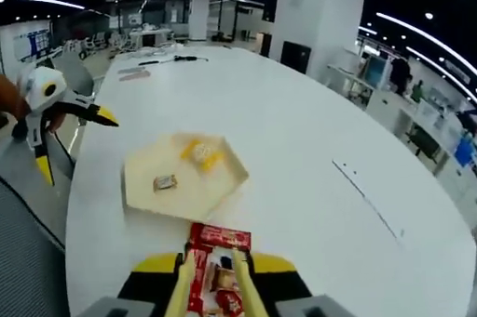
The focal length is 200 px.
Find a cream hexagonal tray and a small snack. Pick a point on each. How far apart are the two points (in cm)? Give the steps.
Cream hexagonal tray: at (199, 191), depth ≈ 32.3 cm
Small snack: at (162, 182), depth ≈ 32.1 cm
Difference in the image plane ≈ 6.5 cm
Depth difference = 32.3 - 32.1 = 0.2 cm
Distance = sqrt(difference in the image plane^2 + depth difference^2) = sqrt(6.5^2 + 0.2^2) = 6.5 cm
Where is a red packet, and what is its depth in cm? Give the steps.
Pixel: (208, 235)
Opposite edges: (190, 233), (251, 240)
Apparent size = sqrt((251 - 190)^2 + (240 - 233)^2) = 61 px
Physical size ≈ 8.6 cm
Depth = focal length * physical size / apparent size = 200 * 8.6 / 61 = 28.2 cm
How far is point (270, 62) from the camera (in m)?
1.236
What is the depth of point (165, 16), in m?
4.685
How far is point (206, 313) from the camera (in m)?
0.181
